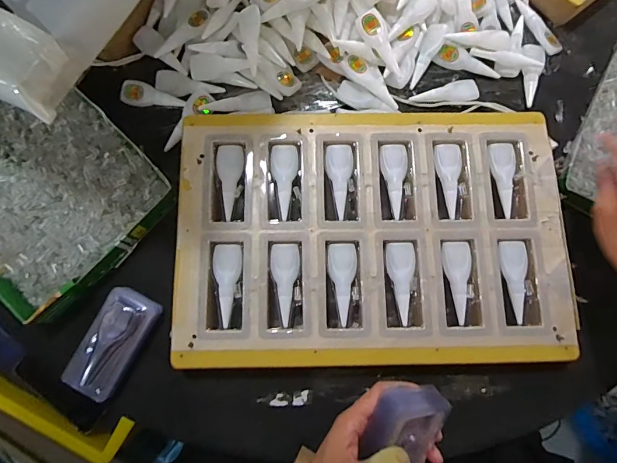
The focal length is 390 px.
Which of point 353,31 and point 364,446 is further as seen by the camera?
point 353,31

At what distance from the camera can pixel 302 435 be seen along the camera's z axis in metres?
0.425

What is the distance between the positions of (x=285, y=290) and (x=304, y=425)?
0.149m

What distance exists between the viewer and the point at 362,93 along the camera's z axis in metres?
0.489

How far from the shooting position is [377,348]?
0.403m

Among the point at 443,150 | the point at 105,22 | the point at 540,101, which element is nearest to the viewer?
the point at 105,22

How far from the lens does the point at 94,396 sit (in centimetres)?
41.4

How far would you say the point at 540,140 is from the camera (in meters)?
0.447

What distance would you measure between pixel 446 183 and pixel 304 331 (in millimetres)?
227

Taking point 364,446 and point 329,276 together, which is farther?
point 329,276

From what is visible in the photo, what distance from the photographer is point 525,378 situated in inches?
17.21

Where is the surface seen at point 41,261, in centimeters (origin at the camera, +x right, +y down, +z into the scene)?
(-29.7, 3.3, 43.8)

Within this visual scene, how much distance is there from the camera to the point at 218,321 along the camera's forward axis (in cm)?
40.8

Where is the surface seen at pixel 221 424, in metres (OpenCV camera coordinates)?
(-0.097, 0.216, 0.440)

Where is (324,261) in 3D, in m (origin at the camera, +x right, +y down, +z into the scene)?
(0.017, 0.032, 0.421)

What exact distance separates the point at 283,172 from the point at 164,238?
0.521 ft

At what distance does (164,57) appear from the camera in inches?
19.26

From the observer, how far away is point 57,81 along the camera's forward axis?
34.6 centimetres

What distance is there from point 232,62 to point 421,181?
26.8 cm

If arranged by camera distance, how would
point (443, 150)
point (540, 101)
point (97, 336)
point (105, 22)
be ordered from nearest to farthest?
1. point (105, 22)
2. point (97, 336)
3. point (443, 150)
4. point (540, 101)

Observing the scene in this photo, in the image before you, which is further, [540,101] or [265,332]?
[540,101]

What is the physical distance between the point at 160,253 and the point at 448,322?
0.326 metres

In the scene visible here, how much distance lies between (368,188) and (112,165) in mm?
299
